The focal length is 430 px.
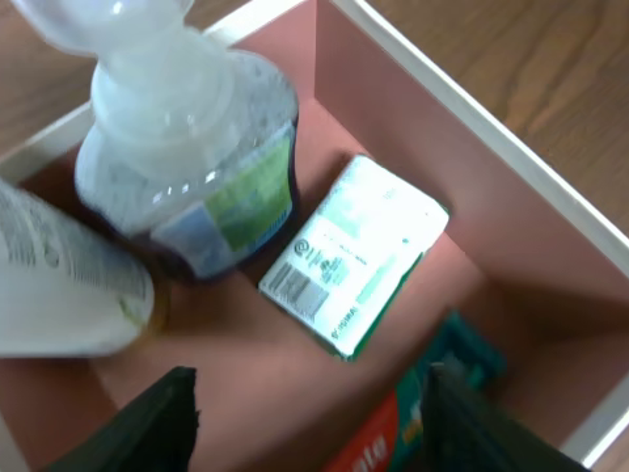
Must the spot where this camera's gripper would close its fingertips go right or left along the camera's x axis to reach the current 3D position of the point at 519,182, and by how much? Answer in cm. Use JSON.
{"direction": "right", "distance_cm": 7.9}

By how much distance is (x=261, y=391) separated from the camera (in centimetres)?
20.7

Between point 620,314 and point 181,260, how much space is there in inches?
6.56

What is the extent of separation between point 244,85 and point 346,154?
4.66 inches

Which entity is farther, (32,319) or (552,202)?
(552,202)

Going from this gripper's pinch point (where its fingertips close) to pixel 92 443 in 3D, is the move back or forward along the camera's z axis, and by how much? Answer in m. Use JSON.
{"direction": "back", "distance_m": 0.035}

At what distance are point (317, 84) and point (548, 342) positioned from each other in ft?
0.586

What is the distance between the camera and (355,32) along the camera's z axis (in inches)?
6.97

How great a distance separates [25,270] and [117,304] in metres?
0.051

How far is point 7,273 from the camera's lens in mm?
100

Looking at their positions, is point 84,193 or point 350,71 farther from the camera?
point 350,71

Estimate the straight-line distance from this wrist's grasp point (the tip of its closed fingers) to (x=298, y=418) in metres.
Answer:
0.121

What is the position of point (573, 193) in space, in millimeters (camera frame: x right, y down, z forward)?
(86, -14, 144)

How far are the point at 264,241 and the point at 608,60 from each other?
0.819 ft

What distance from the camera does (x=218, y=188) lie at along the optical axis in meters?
0.137

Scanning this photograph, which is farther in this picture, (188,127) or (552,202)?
(552,202)

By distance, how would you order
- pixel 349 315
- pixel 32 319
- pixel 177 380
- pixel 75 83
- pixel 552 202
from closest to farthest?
pixel 177 380 → pixel 32 319 → pixel 552 202 → pixel 349 315 → pixel 75 83

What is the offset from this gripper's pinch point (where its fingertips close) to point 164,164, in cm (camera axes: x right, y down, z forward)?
(-3.9, -5.5, 2.6)

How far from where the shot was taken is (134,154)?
116 mm

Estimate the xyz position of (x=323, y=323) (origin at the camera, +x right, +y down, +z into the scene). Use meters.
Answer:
(0.004, 0.039, 0.190)

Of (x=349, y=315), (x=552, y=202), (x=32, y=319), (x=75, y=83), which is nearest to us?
(x=32, y=319)

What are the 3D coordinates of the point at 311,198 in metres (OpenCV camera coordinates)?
(-0.002, -0.021, 0.238)

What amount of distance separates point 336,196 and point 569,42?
0.658 ft

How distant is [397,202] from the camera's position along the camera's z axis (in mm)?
204

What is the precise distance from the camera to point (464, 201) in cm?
19.6

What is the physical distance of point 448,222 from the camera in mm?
220

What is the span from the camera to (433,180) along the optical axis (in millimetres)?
205
